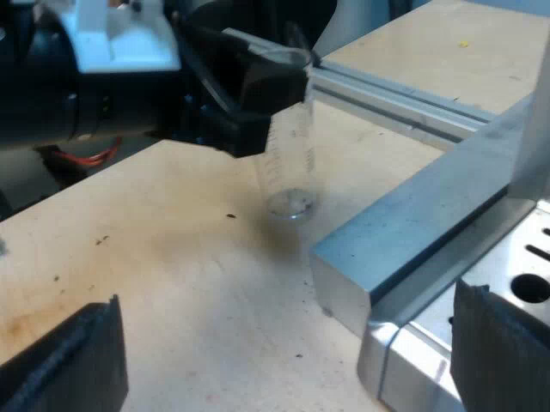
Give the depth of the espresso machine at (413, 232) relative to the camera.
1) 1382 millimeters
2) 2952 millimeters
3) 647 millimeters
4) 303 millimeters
4) 303 millimeters
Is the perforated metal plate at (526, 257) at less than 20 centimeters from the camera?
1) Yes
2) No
2) No
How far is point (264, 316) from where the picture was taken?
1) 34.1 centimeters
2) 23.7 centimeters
1) 34.1 centimeters
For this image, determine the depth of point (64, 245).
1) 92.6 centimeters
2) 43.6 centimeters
2) 43.6 centimeters
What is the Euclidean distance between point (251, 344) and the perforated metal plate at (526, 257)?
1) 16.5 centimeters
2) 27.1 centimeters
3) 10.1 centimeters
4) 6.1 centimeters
1) 16.5 centimeters
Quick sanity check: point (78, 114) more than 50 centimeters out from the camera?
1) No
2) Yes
1) No
